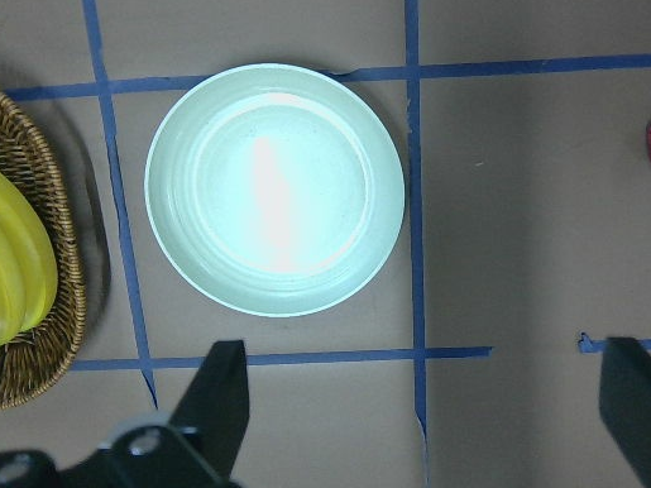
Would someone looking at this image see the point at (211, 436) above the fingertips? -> No.
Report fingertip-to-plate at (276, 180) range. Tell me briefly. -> Roughly 32.6 cm.
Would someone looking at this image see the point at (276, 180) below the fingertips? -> No.
